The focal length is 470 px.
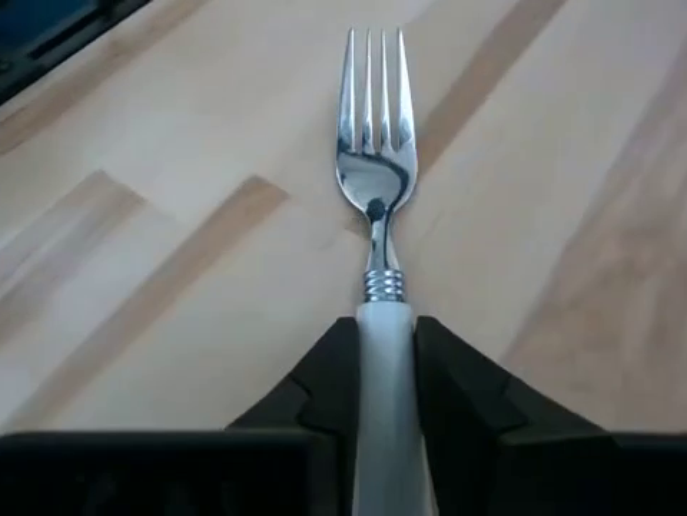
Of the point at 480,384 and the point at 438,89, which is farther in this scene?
the point at 438,89

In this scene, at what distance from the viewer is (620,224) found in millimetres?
99

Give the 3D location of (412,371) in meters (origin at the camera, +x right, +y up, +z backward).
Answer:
(0.014, -0.023, -0.092)

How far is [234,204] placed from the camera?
4.10 inches

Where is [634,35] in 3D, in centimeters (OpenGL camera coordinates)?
(7.8, 6.0, -12.4)

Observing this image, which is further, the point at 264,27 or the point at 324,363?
the point at 264,27

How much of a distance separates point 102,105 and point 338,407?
0.101m

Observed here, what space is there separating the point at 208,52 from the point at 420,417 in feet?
0.348

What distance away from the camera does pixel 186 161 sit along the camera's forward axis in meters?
0.109

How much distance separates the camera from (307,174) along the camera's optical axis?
10.8 centimetres

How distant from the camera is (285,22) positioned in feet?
0.419

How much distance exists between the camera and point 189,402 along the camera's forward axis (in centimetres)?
8.5

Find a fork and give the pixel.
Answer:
(377, 228)

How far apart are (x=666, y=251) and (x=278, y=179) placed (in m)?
0.085

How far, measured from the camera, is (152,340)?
0.296ft

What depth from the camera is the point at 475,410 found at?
0.212 ft

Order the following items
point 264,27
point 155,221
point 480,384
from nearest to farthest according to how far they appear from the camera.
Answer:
point 480,384
point 155,221
point 264,27

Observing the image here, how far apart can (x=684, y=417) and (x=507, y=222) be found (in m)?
0.048
